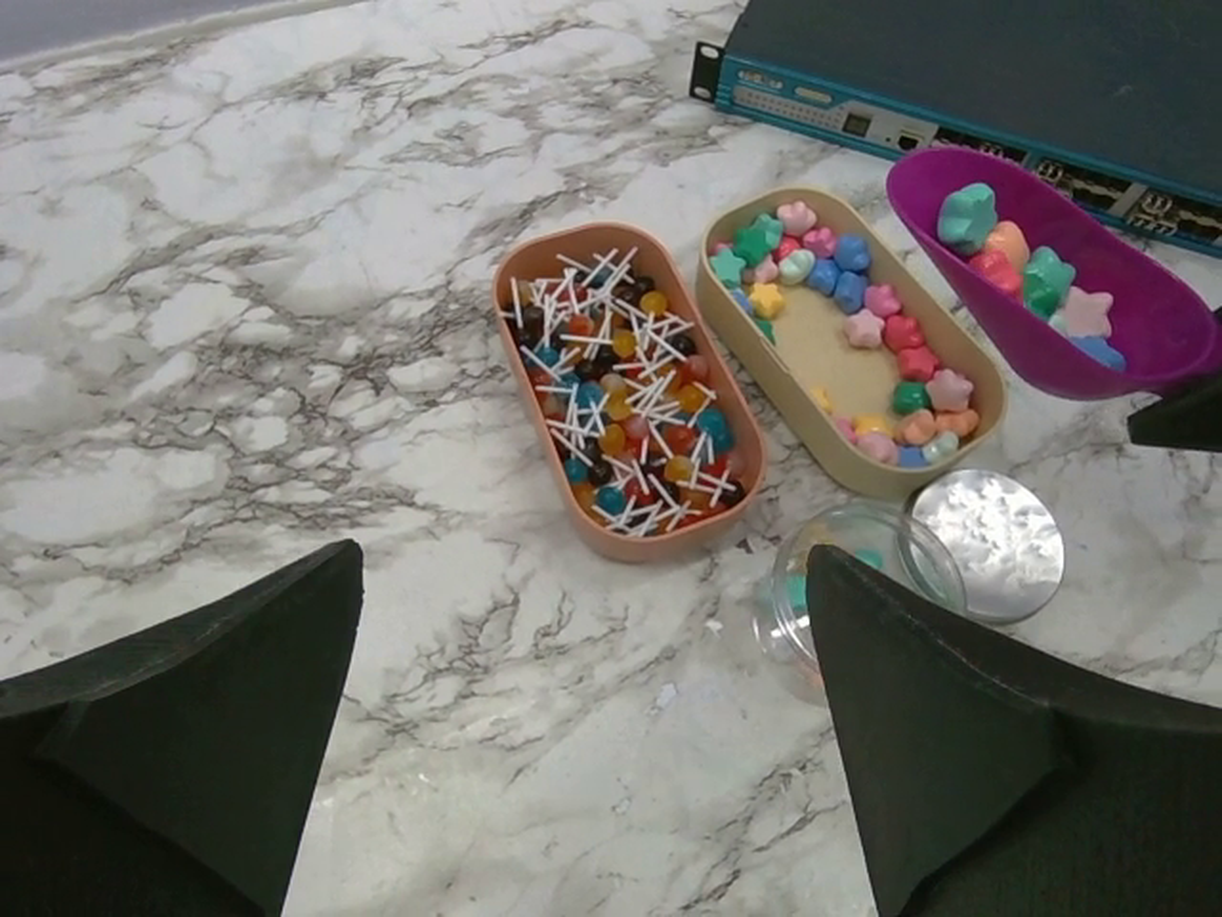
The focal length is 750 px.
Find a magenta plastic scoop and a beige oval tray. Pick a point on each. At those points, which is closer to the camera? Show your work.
Magenta plastic scoop: pixel (1165, 329), depth ~ 26.3 cm
Beige oval tray: pixel (812, 354), depth ~ 43.8 cm
Compare the depths: 26.3 < 43.8
Closer to the camera: magenta plastic scoop
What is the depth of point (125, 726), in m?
0.077
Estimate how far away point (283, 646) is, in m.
0.113
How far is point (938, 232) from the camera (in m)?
0.260
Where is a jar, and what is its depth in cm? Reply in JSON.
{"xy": [875, 533], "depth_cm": 39.6}
